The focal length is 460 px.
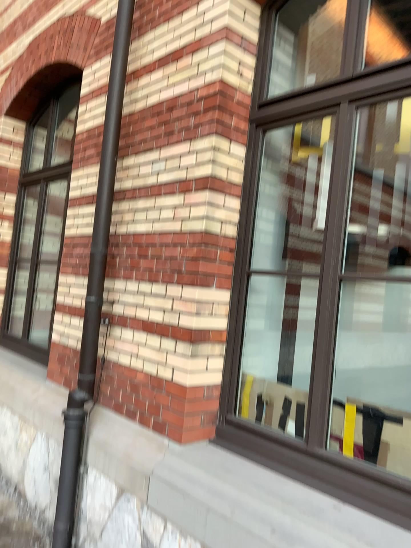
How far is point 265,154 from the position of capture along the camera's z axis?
2686 mm

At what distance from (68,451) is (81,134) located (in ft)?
7.29

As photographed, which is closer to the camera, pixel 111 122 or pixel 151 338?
pixel 151 338

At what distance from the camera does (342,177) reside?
202cm

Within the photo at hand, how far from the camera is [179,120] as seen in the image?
2539 millimetres

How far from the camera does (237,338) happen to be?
2.42 m

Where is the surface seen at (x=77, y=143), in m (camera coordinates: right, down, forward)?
(-0.98, -0.95, 3.49)

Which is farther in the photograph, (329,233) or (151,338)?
(151,338)

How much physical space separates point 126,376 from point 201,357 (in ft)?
1.88

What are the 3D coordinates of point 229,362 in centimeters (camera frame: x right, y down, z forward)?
(13, 49, 239)

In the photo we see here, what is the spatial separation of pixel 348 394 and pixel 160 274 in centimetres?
118

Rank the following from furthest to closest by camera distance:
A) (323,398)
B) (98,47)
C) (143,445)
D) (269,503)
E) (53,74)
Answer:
(53,74)
(98,47)
(143,445)
(323,398)
(269,503)

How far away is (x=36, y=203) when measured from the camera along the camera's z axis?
454cm

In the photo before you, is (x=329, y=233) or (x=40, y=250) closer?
(x=329, y=233)

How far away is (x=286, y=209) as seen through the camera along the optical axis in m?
2.64

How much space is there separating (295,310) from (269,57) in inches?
57.4

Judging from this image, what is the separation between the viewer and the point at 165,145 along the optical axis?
2.60 m

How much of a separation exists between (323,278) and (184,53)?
1522mm

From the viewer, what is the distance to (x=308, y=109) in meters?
2.21

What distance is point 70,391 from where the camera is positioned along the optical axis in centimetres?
273

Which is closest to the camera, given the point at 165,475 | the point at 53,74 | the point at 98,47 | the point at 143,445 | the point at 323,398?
the point at 323,398

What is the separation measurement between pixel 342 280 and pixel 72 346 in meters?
2.02

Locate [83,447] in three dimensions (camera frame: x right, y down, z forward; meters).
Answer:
(-0.71, 1.05, 2.68)
